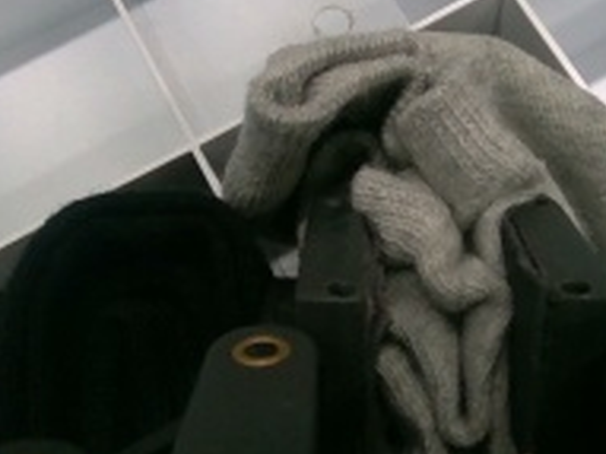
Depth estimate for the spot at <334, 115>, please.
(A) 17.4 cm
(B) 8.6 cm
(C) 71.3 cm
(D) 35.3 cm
(B)
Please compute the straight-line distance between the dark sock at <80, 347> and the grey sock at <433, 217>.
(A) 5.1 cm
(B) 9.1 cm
(A)
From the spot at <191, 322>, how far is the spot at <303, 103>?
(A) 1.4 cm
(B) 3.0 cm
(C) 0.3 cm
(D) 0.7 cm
(B)
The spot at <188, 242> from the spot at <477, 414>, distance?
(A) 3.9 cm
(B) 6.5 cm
(A)
